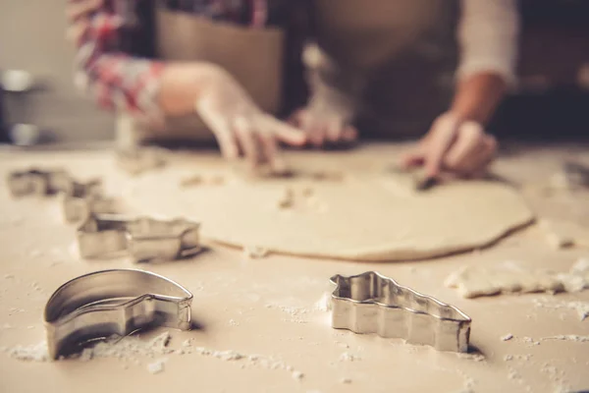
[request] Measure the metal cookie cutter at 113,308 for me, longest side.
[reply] At its longest, the metal cookie cutter at 113,308 measures roughly 7.4 cm.
